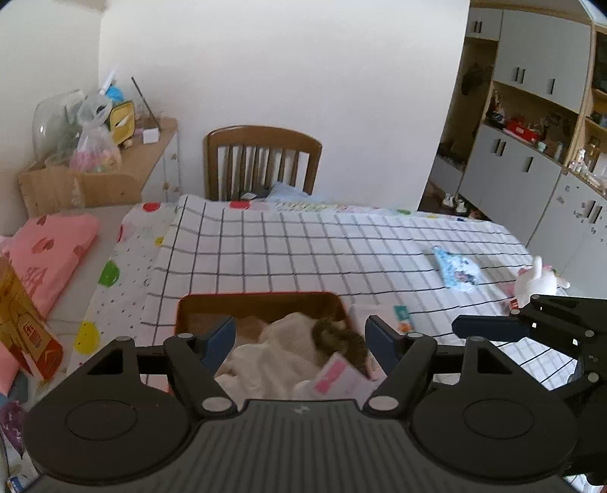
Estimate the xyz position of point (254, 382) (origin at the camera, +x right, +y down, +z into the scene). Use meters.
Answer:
(-0.037, 0.103, 0.208)

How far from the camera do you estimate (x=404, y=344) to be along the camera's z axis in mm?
104

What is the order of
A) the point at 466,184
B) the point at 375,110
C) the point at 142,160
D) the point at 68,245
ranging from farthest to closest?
the point at 466,184 > the point at 375,110 > the point at 142,160 > the point at 68,245

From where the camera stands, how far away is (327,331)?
27.3 centimetres

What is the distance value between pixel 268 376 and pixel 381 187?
4.350 ft

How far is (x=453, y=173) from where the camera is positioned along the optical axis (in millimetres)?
2559

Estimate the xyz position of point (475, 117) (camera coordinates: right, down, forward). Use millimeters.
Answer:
(1831, -1417, 2324)

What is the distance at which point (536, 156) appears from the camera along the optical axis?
157.7 cm

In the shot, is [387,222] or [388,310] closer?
[388,310]

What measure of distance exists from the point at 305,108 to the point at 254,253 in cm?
86.1

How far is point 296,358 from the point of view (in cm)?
24.2

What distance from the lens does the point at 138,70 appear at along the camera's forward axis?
783 millimetres

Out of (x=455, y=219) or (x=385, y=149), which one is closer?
(x=455, y=219)

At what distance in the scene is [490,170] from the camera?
2.081m

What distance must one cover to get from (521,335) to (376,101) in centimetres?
122.2

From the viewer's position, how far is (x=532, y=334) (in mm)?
131

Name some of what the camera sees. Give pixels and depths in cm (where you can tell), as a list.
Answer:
- pink folded cloth (49, 250)
- white plush toy (538, 280): 38.9 cm
- blue patterned pouch (457, 272): 47.6 cm
- card (382, 315)
- wooden chair (264, 163): 112.2 cm

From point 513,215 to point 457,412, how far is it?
2569mm
